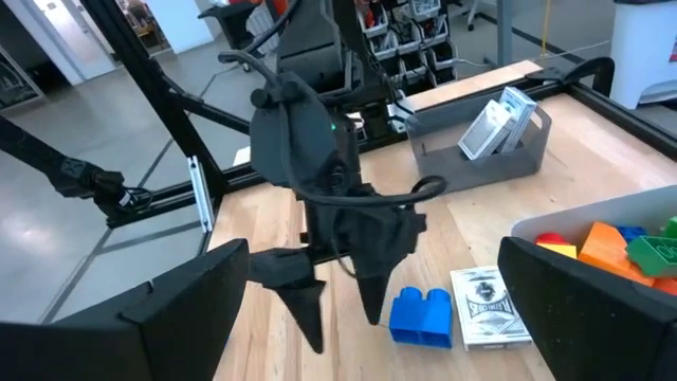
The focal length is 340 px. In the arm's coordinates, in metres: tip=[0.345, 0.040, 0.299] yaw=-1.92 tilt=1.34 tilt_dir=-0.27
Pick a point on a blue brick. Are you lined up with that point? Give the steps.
Blue brick: at (420, 316)
Where the gripper would land if lowered straight down: below the picture
Offset right in the picture ≈ -0.007 m
Offset up in the picture ≈ 0.148 m
Picture right, in the arm's axes = (cos(yaw), sin(yaw)) = (cos(-1.92), sin(-1.92)) = (-0.342, -0.940)
Picture up, in the arm's axes = (-sin(yaw), cos(yaw)) = (0.940, -0.342)
Move = offset right × picture right + offset up × picture up = -0.007 × (-0.342, -0.940) + 0.148 × (0.940, -0.342) = (0.142, -0.044) m
Target = tip + move = (0.345, 0.040) + (0.142, -0.044) = (0.487, -0.004) m
Distance to move = √(0.142² + (-0.044)²) = 0.149 m
Lined up (within 0.02 m)? 0.149 ≥ 0.02, so no
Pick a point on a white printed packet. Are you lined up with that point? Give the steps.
White printed packet: at (490, 307)
Where the gripper would land if lowered straight down: below the picture
Offset right in the picture ≈ 0.067 m
Offset up in the picture ≈ 0.152 m
Picture right, in the arm's axes = (cos(yaw), sin(yaw)) = (cos(-1.92), sin(-1.92)) = (-0.342, -0.940)
Picture up, in the arm's axes = (-sin(yaw), cos(yaw)) = (0.940, -0.342)
Move = offset right × picture right + offset up × picture up = 0.067 × (-0.342, -0.940) + 0.152 × (0.940, -0.342) = (0.120, -0.115) m
Target = tip + move = (0.345, 0.040) + (0.120, -0.115) = (0.465, -0.075) m
Distance to move = √(0.120² + (-0.115)²) = 0.166 m
Lined up (within 0.02 m)? 0.166 ≥ 0.02, so no
